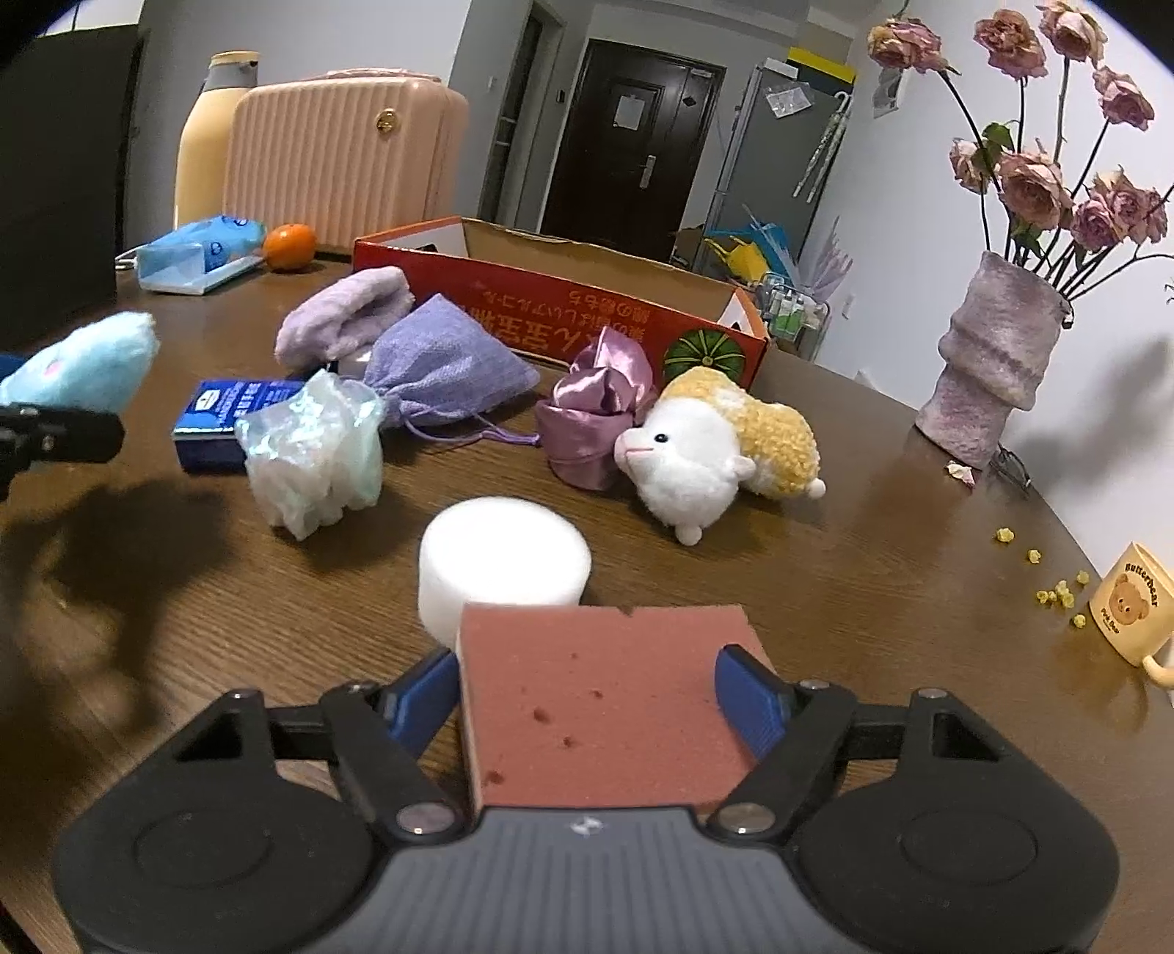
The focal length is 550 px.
which one is more distant the pink sponge block or the satin bow
The satin bow.
Check whether the width of the satin bow is under 100 millimeters. Reply YES or NO.
YES.
What distance separates the purple drawstring bag at (438, 369) from the camera? (in millimetres)
287 millimeters.
